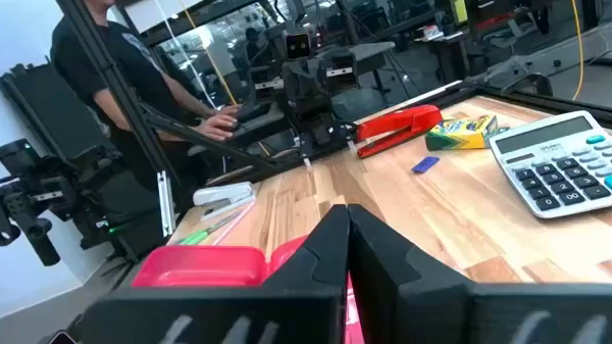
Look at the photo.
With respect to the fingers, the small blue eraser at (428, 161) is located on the right.
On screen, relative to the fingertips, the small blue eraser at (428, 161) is higher.
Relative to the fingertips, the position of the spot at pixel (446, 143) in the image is higher.
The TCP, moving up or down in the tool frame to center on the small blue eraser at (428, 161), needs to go 132 millimetres down.
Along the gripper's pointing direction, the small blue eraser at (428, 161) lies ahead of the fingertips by 396 millimetres.
